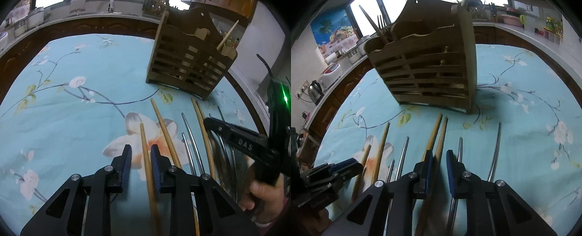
the wooden holder @ 429,72 z-depth ... 11.5cm
the spot at 402,35 camera distance ... 9.0cm
the spot at 433,39 range from camera ... 7.8cm
distance camera to the spot at 491,144 ... 11.2cm
3D dist the wooden holder @ 429,72 to the spot at 346,87 ... 108.9cm
the spot at 346,87 vs the spot at 376,49 depth delta ... 62.7cm
